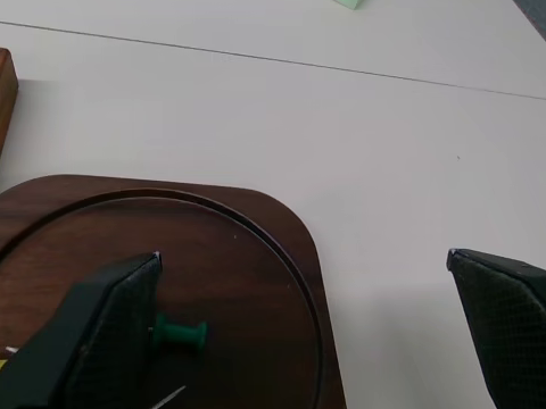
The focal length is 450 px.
Tell me how far into the scene the dark brown tray at pixel (243, 261) sits, measured from the camera. Roughly is fine. Don't use digits.
One hundred thirty-five millimetres
Distance from camera: which is greater, the green pushpin at pixel (178, 334) or the point at (266, 260)?
The point at (266, 260)
Can you tell me which is farther away, the point at (531, 273) or the point at (54, 238)?
The point at (54, 238)
Who is nearer to the camera, the point at (274, 252) or the point at (473, 297)?
The point at (473, 297)
depth of the point at (503, 367)
Roughly is fine. Don't use digits.
Seventy-nine millimetres
Could you estimate how far the point at (308, 317) is from the camera? Roughly is fine. Don't use digits.
One hundred twenty-eight millimetres
Measure the straight-line distance from the green pushpin at pixel (178, 334) to the dark brown tray at pixel (243, 261). Roughly is fine. Don't use digits.
Thirty-two millimetres
